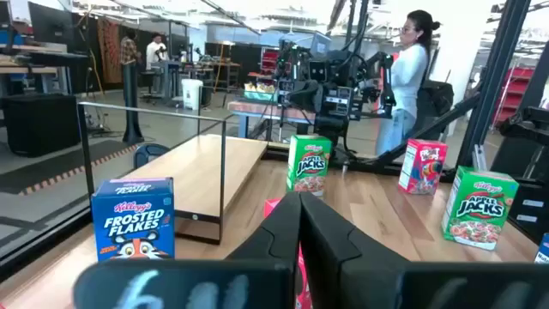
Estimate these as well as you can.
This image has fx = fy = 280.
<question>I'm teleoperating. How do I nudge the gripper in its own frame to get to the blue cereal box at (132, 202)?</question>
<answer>Left 149 mm, down 76 mm, forward 138 mm</answer>
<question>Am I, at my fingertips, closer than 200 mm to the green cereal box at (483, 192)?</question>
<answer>No</answer>
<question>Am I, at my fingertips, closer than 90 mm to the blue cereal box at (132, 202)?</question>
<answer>No</answer>
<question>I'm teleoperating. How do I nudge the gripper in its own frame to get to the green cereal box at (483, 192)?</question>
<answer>Right 310 mm, down 143 mm, forward 287 mm</answer>
